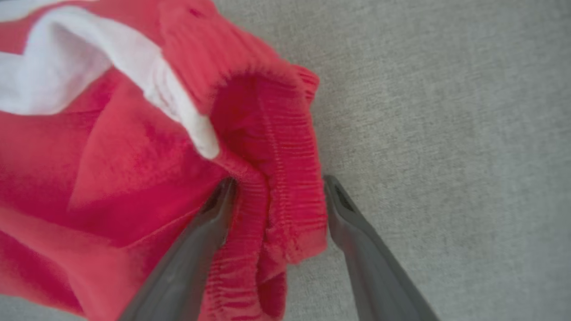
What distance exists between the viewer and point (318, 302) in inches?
4.19

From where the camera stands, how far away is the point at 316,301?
4.19 inches

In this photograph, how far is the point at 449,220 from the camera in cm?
10.2

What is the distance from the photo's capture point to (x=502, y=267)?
10.3cm

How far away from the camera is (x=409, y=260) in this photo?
0.339 feet

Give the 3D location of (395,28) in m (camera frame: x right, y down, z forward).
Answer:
(0.050, -0.059, 0.097)

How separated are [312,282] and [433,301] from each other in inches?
2.40

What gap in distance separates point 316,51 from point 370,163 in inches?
2.19

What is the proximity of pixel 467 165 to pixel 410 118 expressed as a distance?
0.035 m

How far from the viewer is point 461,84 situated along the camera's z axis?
96mm

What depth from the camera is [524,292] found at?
103 mm

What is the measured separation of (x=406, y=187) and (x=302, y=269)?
62 millimetres

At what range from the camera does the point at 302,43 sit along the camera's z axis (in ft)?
0.313

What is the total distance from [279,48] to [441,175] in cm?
9.3

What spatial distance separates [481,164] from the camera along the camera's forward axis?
3.88 inches

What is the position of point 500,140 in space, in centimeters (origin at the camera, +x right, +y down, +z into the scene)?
(9.8, -0.9, 9.6)

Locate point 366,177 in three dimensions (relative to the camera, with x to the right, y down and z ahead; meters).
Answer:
(0.037, 0.008, 0.099)

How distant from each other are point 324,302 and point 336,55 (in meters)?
0.117
